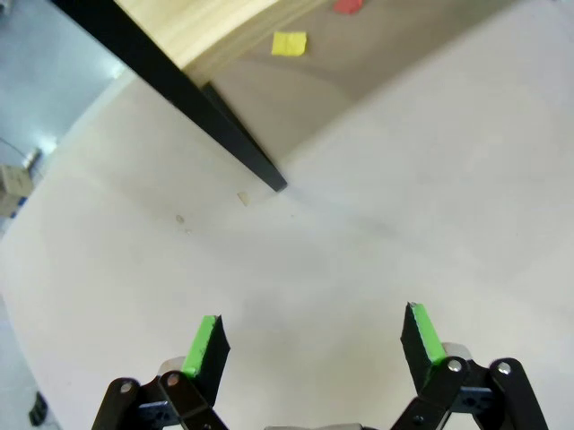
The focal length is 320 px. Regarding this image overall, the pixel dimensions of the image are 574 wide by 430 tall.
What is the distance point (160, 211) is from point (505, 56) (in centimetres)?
36.1

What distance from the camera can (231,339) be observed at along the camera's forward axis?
0.823 ft

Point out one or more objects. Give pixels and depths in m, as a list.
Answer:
- yellow scrap [289,41]: 0.272 m

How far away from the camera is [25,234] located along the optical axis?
30.7 cm

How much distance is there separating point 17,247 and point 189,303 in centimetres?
27.6

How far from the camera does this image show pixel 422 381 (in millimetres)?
101

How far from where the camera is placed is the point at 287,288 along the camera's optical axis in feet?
0.81

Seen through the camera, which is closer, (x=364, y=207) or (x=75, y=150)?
(x=364, y=207)

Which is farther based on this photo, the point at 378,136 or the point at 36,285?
the point at 36,285

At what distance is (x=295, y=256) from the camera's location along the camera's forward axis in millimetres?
249

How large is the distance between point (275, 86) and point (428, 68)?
0.456ft

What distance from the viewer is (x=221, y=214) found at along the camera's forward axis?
0.864 ft

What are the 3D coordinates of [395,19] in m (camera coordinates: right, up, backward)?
(0.099, 0.207, -0.257)

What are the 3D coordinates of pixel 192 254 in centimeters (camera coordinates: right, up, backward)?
(-8.6, -2.0, -26.4)

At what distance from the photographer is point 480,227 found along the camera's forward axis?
8.92 inches

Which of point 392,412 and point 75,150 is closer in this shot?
point 392,412

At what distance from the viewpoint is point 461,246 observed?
8.98 inches

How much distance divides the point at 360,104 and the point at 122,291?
0.27 meters
